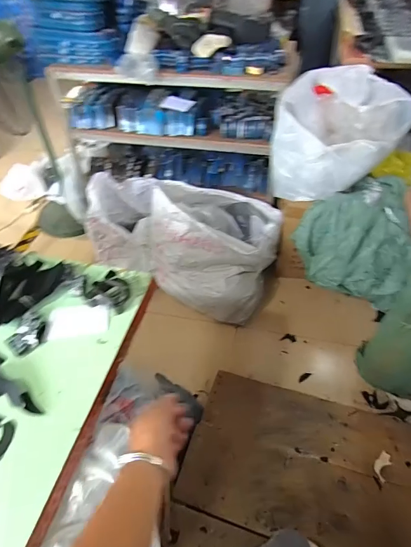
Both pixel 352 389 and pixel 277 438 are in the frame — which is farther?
pixel 352 389

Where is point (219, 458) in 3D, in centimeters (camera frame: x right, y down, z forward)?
(5.2, 67.4, 129.6)

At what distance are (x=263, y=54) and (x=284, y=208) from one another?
0.70 metres

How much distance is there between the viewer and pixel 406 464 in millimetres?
1241

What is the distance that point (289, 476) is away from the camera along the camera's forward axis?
48.71 inches

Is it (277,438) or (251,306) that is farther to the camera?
(251,306)

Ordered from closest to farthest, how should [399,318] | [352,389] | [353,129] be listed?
1. [399,318]
2. [353,129]
3. [352,389]

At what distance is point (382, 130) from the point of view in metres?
1.40

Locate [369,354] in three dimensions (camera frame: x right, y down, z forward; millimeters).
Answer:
(714, 352, 1534)

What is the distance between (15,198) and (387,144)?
225.9 cm

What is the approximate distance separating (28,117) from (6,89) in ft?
0.65

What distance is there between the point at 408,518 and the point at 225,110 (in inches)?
69.44

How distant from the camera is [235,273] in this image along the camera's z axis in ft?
5.64

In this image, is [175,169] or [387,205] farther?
[175,169]

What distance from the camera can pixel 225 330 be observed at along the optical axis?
184.0cm

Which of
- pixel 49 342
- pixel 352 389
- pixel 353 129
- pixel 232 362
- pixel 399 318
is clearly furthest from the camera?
pixel 232 362

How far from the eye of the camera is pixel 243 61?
145.3cm

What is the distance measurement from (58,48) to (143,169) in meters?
0.65

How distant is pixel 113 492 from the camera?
39.7 centimetres

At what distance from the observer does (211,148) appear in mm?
1835

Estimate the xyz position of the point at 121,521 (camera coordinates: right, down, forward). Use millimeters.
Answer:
(-89, 265, 382)

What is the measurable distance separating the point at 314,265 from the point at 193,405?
83.1 centimetres

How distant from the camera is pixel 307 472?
124.0 centimetres
